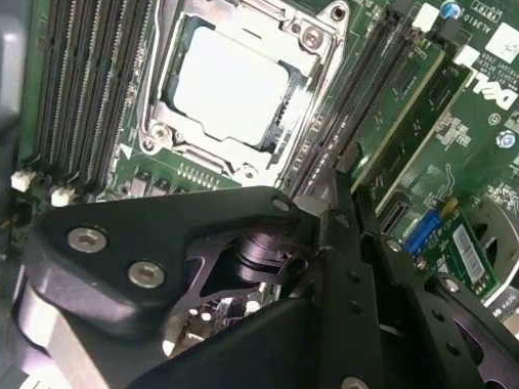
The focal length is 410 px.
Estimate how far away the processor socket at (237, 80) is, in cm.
17.9
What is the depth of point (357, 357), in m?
0.07
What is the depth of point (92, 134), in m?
0.20
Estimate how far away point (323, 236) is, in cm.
12.1
